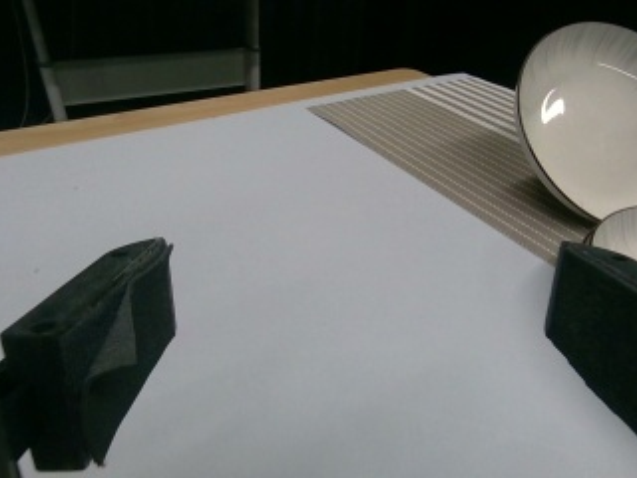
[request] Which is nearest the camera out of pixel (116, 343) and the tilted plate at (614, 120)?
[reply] pixel (116, 343)
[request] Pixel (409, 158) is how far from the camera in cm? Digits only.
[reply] 39.3
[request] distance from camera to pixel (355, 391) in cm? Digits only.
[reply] 20.1
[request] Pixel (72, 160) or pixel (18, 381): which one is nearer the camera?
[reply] pixel (18, 381)
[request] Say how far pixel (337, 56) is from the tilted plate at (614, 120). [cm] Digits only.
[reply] 134.5
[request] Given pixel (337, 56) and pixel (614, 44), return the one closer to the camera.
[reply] pixel (614, 44)
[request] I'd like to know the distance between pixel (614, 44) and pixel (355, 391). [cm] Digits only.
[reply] 38.1
